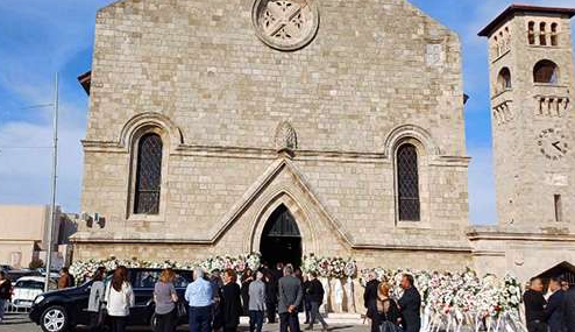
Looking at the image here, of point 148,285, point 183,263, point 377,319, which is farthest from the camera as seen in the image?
point 183,263

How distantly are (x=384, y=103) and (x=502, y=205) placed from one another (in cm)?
2101

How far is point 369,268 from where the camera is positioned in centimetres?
1971

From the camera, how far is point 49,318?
46.7 feet

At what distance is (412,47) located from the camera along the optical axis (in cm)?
2181

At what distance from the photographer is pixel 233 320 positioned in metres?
10.8

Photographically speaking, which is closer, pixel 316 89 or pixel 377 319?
pixel 377 319

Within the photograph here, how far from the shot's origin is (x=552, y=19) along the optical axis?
3752cm

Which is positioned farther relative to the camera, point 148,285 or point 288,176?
point 288,176

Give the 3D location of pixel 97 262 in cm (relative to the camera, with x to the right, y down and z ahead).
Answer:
(-570, 289, 1847)

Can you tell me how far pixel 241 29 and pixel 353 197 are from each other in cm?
680

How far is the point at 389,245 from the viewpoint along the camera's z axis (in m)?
19.9

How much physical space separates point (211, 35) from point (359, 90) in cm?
536

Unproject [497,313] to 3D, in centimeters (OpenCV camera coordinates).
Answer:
(463, 325, 1374)

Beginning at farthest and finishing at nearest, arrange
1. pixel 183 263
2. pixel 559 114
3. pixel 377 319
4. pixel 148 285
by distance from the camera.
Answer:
pixel 559 114
pixel 183 263
pixel 148 285
pixel 377 319

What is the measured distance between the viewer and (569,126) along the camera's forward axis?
35.7m

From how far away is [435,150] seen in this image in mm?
21047

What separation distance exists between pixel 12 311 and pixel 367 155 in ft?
44.2

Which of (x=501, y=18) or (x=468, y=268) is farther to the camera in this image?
(x=501, y=18)

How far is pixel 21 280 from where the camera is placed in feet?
75.6

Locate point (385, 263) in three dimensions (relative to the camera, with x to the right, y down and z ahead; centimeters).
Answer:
(315, 313, 1990)

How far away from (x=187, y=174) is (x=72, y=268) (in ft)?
14.5

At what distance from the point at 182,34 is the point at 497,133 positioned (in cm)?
2603
